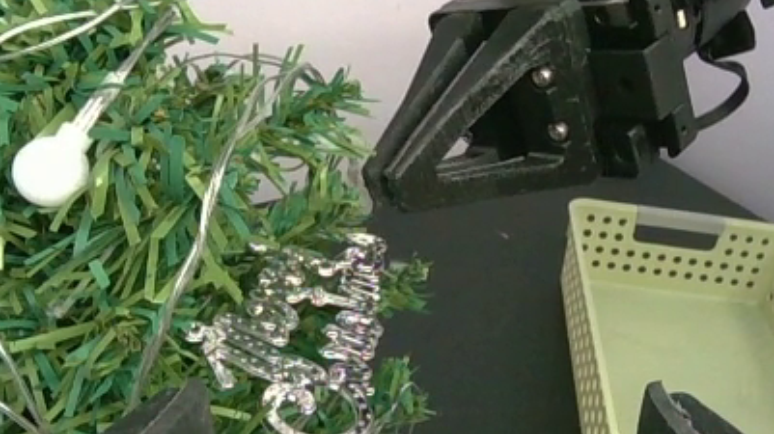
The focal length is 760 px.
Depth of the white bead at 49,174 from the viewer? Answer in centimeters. 16.1 centimeters
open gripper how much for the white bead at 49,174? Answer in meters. 0.016 meters
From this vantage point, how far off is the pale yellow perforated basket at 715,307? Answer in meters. 0.707 meters
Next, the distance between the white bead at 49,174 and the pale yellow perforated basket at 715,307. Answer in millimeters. 662 millimeters
